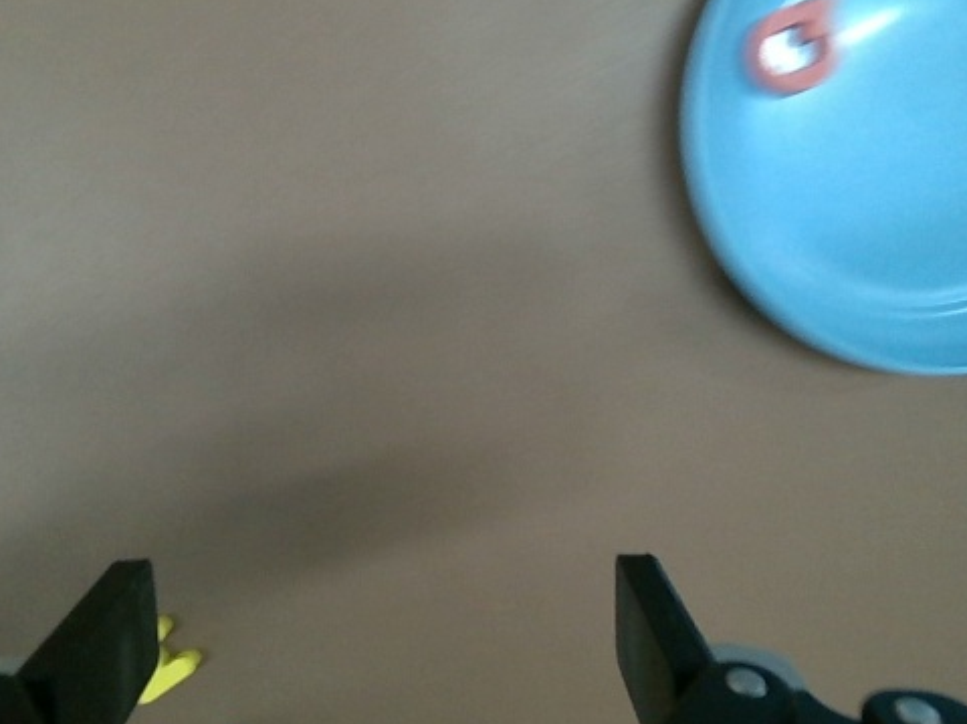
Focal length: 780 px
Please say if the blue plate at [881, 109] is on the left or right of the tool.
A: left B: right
B
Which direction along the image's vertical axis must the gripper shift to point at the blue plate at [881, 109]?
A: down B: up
B
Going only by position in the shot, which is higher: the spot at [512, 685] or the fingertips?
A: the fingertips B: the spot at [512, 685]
A
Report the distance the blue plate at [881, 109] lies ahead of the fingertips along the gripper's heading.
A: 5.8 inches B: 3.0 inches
A
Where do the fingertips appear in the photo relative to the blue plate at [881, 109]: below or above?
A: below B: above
A
